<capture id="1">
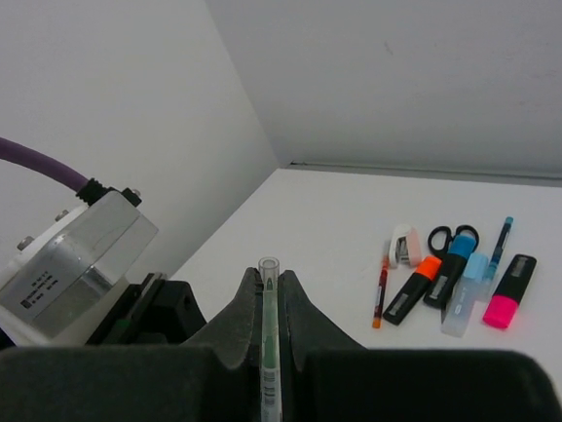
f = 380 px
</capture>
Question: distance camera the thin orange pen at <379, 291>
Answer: Roughly 19.6 inches from the viewpoint.

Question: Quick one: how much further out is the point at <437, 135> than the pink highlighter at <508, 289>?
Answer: 10.1 inches, approximately.

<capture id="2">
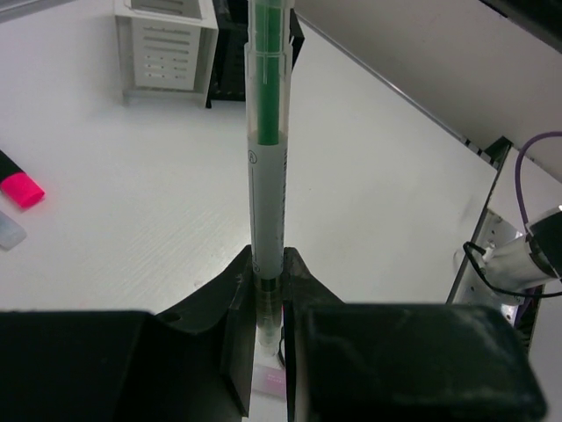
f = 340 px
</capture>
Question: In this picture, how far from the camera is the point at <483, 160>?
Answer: About 25.0 inches from the camera.

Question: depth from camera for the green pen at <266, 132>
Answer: It's roughly 3.2 inches from the lens.

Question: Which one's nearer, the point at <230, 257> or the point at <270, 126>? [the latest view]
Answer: It's the point at <270, 126>.

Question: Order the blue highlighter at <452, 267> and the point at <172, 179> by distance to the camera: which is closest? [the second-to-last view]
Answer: The closer one is the blue highlighter at <452, 267>.

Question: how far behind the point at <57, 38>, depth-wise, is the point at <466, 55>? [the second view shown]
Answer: Depth difference is 5.8 inches.

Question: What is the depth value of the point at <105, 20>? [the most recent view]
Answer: The point at <105, 20> sits about 20.1 inches away.

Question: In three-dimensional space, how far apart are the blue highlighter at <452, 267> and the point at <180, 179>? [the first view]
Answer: That's roughly 22.2 inches.

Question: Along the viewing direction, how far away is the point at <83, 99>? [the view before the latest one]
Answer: Depth: 25.9 inches.

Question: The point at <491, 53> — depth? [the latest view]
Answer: 23.3 inches from the camera.

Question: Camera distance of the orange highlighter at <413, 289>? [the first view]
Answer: The camera is 18.6 inches from the orange highlighter at <413, 289>.

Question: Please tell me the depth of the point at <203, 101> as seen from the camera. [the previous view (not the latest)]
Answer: Maybe 32.8 inches.

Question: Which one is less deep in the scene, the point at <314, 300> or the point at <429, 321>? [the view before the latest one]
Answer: The point at <429, 321> is closest.

